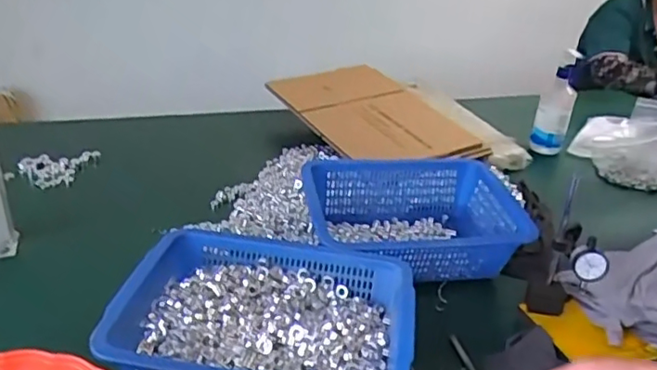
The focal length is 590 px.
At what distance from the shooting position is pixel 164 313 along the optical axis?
0.63 m

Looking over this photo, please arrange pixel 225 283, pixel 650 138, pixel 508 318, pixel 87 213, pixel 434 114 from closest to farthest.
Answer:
1. pixel 225 283
2. pixel 508 318
3. pixel 87 213
4. pixel 650 138
5. pixel 434 114

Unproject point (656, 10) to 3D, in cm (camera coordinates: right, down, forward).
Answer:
(92.5, -49.1, 165.0)

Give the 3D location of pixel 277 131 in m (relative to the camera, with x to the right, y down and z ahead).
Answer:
(-0.116, -0.123, 1.347)

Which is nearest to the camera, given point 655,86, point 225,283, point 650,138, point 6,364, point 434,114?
point 6,364

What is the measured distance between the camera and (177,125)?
49.17 inches

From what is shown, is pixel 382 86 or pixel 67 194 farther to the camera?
pixel 382 86

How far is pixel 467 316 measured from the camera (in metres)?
0.78

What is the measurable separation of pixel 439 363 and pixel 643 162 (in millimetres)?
711

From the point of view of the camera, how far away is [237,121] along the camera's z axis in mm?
1332

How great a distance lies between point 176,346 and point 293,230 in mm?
345

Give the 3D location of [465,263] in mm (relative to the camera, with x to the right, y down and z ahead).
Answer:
(190, 109, 812)

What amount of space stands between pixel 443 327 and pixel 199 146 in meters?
0.71

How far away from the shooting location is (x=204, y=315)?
62.2cm

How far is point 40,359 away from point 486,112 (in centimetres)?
115.4

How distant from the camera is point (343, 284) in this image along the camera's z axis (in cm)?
72.1

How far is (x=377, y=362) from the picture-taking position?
0.60m

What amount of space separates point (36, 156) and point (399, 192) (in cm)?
64.5

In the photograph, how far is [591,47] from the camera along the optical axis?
69.93 inches

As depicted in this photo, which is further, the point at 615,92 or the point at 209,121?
the point at 615,92

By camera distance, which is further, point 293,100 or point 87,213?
point 293,100

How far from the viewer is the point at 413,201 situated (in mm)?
967

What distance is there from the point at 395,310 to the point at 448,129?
0.57m
